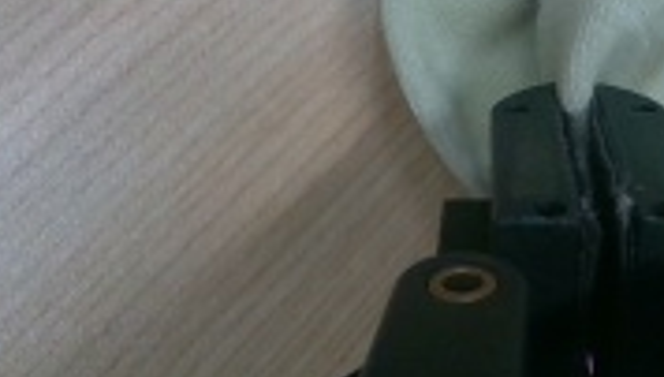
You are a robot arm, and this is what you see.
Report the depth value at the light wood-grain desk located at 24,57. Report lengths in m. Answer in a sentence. It's 0.114 m away.
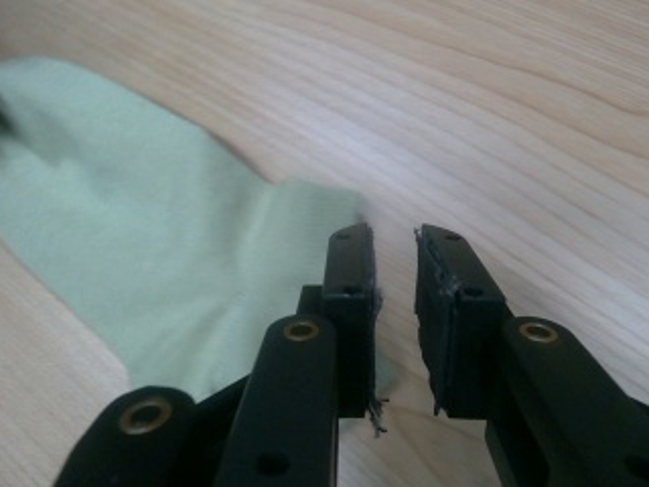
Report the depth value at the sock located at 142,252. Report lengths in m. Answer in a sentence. It's 0.157 m away.
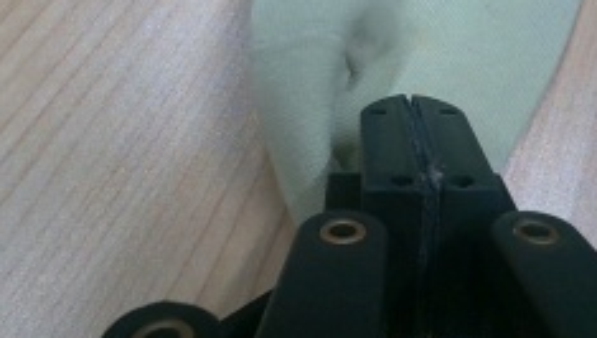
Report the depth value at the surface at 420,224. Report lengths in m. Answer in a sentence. It's 0.075 m away.
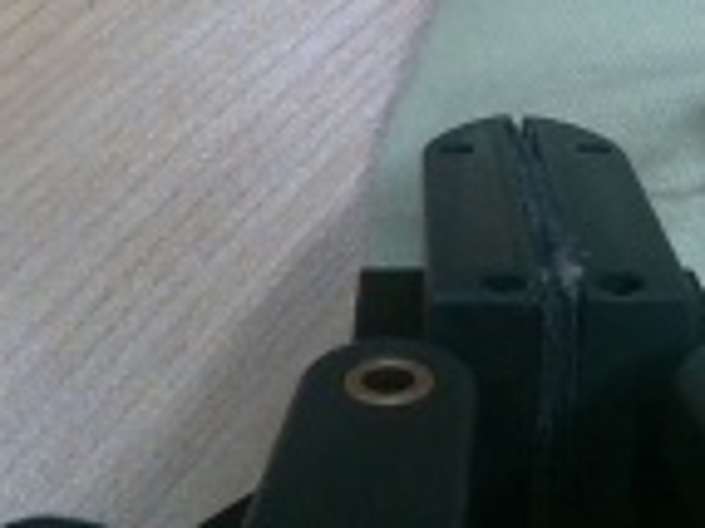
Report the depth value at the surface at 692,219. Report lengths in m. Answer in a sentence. It's 0.099 m away.
